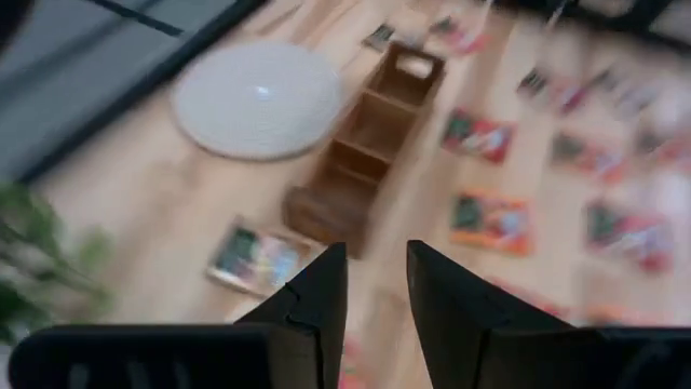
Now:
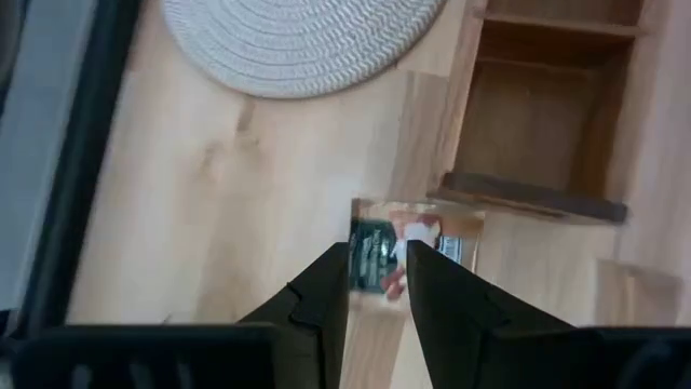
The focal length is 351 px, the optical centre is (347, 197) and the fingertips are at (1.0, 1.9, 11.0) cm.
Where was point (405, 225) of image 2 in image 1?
[265, 236]
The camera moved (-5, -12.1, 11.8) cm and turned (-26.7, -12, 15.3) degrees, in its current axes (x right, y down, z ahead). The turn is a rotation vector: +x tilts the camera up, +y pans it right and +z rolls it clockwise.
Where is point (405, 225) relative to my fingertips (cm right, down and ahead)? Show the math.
Same point in image 1: (265, 236)
Lens distortion: small
With the camera's turn undone = (265, 236) rotated by (26.7, 12, -15.3) degrees = (329, 81)
Shift in y = 81 - 225 = -144 px
Pixels from centre = 81 - 197 = -116 px
Depth = (focal length * move down - pixels from centre * move ahead) / shift = (351 * (-12.1) - (-116) * 11.8) / (-144) = (-4247.1 - (-1368.8)) / (-144) = -2878.3 / (-144) = 20.0 cm
Right of the camera = (x - centre x) * depth / focal length = (405 - 347) * 20.0 / 351 = 3.3 cm
Down from the camera = (y - centre y) * depth / focal length = (225 - 197) * 20.0 / 351 = 1.6 cm
From the fingertips = (right, down, depth) - fingertips = (3.3, 1.6, 20.0) - (1.0, 1.9, 11.0) = (2.3, -0.3, 9.0) cm
Between the fingers? no
